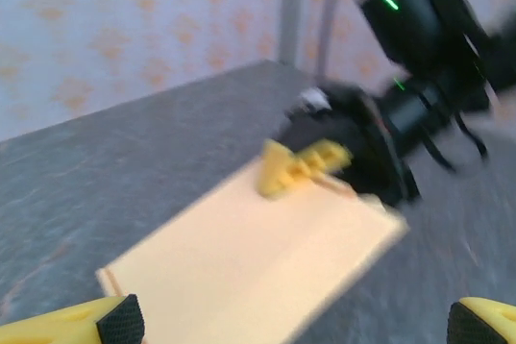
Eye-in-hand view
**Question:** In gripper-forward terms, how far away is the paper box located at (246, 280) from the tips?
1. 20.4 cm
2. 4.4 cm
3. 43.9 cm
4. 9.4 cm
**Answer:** 4

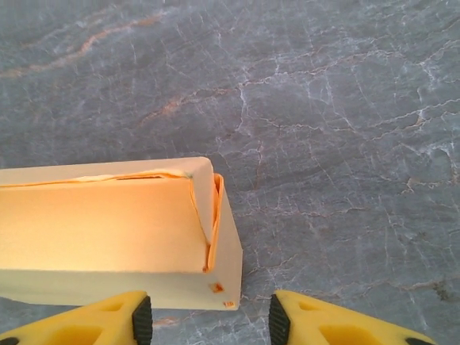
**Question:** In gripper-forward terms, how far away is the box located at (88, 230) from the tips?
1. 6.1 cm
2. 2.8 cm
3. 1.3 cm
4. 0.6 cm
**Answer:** 2

